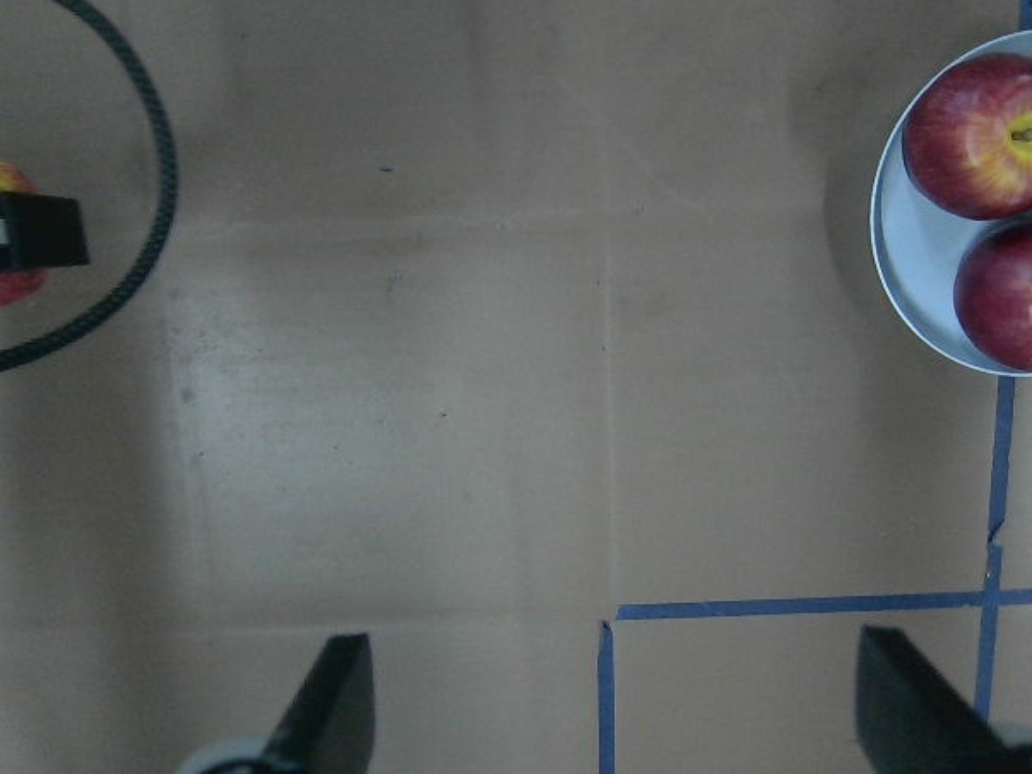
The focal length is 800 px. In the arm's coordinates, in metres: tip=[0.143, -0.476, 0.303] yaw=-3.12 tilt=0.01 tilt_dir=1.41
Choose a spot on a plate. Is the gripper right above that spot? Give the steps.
Plate: at (921, 242)
Where the gripper would land: (574, 402)
Error right in the image ≈ 0.193 m
Error up in the image ≈ 0.086 m
Image right, in the arm's axes = (cos(yaw), sin(yaw)) = (cos(-3.12), sin(-3.12)) = (-1.000, -0.022)
Image up, in the arm's axes = (-sin(yaw), cos(yaw)) = (0.022, -1.000)
Move = error right × image right + error up × image up = 0.193 × (-1.000, -0.022) + 0.086 × (0.022, -1.000) = (-0.191, -0.090) m
New position = tip + move = (0.143, -0.476) + (-0.191, -0.090) = (-0.048, -0.566) m
Distance to move = √((-0.191)² + (-0.090)²) = 0.211 m
Lined up (within 0.02 m)? 0.211 ≥ 0.02, so no
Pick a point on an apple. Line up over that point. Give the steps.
Apple: at (995, 136)
Where the gripper would land: (574, 402)
Error right in the image ≈ 0.196 m
Error up in the image ≈ 0.133 m
Image right, in the arm's axes = (cos(yaw), sin(yaw)) = (cos(-3.12), sin(-3.12)) = (-1.000, -0.022)
Image up, in the arm's axes = (-sin(yaw), cos(yaw)) = (0.022, -1.000)
Move = error right × image right + error up × image up = 0.196 × (-1.000, -0.022) + 0.133 × (0.022, -1.000) = (-0.193, -0.137) m
New position = tip + move = (0.143, -0.476) + (-0.193, -0.137) = (-0.050, -0.613) m
Distance to move = √((-0.193)² + (-0.137)²) = 0.237 m
Lined up to begin with (within 0.02 m)? 0.237 ≥ 0.02, so no
